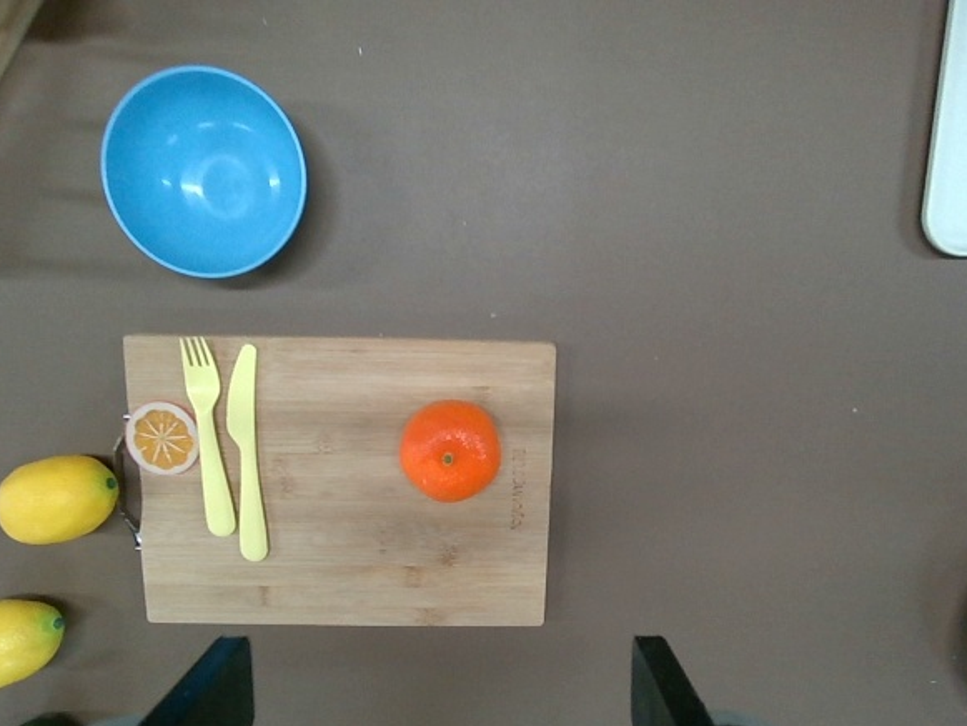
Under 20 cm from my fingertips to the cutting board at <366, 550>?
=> no
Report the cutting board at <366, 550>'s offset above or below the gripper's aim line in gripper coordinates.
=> 8.6 cm down
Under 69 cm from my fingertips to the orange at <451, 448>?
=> yes
